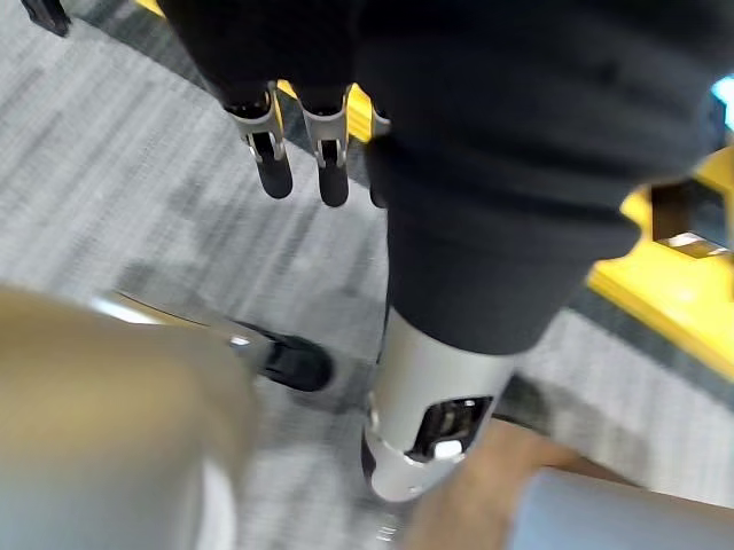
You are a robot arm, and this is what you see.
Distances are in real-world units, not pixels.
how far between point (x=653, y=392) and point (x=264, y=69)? 91.4 cm
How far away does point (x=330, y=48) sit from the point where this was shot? 6.7 cm
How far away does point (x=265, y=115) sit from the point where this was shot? 13.6 cm
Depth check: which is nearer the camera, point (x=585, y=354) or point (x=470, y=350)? Point (x=470, y=350)
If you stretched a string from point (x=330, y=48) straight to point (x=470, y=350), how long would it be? 6.4 cm
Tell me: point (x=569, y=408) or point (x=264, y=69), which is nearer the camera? Point (x=264, y=69)
